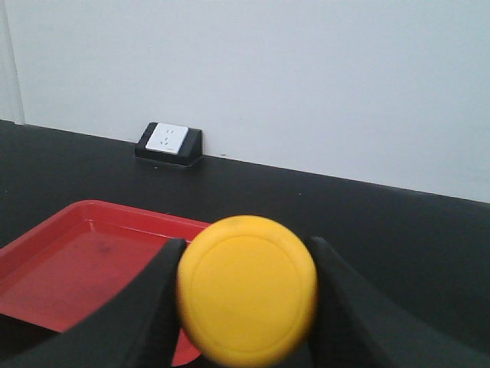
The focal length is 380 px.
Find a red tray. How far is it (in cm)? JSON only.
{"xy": [69, 264], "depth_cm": 55.7}
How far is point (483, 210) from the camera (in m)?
0.805
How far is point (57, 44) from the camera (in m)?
1.006
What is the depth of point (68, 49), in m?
1.003
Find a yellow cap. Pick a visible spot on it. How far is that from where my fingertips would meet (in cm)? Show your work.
Where the fingertips would meet: pixel (244, 266), depth ≈ 12.0 cm
Yellow cap: pixel (247, 277), depth ≈ 9.3 cm
Forward = object depth - fingertip depth = 9.3 - 12.0 = -2.7 cm
Right of the fingertips ≈ 0.1 cm
Down from the fingertips ≈ -0.4 cm
Total distance = sqrt(forward^2 + right^2 + down^2) = sqrt((-2.7)^2 + 0.1^2 + (-0.4)^2) = 2.7 cm
